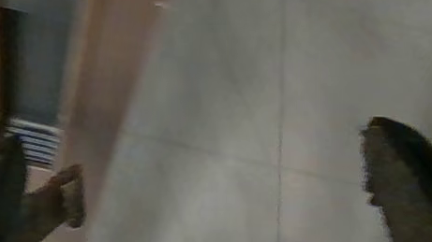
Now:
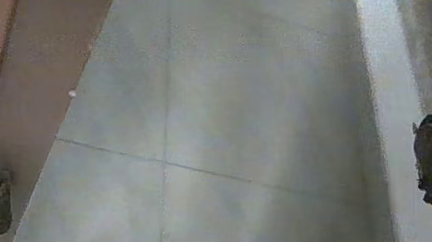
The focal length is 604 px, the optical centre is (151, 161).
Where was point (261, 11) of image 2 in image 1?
[377, 15]
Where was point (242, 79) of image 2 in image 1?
[358, 84]
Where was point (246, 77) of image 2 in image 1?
[363, 81]
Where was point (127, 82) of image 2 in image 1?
[244, 88]
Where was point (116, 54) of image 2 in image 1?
[232, 61]
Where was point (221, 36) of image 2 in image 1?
[336, 41]
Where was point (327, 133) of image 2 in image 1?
out of view
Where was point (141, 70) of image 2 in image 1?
[256, 76]
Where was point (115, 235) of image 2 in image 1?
[234, 237]
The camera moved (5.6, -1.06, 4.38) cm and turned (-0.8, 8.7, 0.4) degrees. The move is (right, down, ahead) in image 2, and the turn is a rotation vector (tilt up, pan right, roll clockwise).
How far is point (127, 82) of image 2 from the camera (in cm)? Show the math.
Match in image 1: (244, 88)
Lens distortion: small
With the camera's turn undone = (244, 88) rotated by (0.8, -8.7, -0.4) degrees = (151, 80)
Parallax in x = 151 - 127 = 24 px
Pixels from centre = 151 - 151 = 0 px
Depth = (focal length × move right - pixels from centre × move ahead) / parallax = (604 × 5.6 - 0 × 4.38) / 24 = (3382.4 - 0) / 24 = 3382.4 / 24 = 140.9 cm
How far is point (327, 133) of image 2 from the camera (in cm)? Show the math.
Match in image 1: out of view, so can't triangulate
Estimated depth ≈ 154.0 cm
